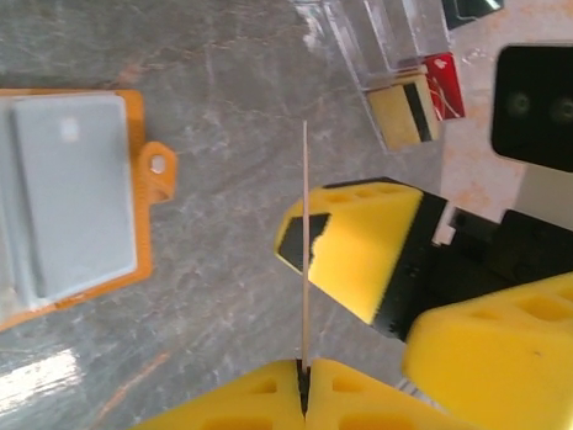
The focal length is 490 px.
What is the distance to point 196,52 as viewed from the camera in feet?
0.96

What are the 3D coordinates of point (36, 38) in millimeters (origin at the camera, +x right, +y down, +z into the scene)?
(-111, -78, 215)

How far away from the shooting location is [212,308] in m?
0.34

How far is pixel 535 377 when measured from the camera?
3.74 inches

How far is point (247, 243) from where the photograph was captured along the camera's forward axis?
14.08 inches

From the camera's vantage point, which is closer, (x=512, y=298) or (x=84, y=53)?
(x=512, y=298)

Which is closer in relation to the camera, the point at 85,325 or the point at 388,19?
the point at 85,325

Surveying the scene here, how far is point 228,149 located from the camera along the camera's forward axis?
0.33m

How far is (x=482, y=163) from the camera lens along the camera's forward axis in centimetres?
72.2

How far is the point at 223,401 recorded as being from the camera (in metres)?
0.07

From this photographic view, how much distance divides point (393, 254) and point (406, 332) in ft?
0.13

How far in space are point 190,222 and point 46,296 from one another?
10.2 cm

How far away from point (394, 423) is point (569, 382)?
0.05 metres

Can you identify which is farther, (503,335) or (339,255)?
(339,255)

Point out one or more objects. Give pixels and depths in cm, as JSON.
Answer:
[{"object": "red card", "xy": [441, 81], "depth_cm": 47.4}]

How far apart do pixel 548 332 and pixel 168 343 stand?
0.825ft

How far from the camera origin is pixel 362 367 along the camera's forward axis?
1.848 feet

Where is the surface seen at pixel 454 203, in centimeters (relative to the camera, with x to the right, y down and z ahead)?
(26.2, -1.7, 75.0)
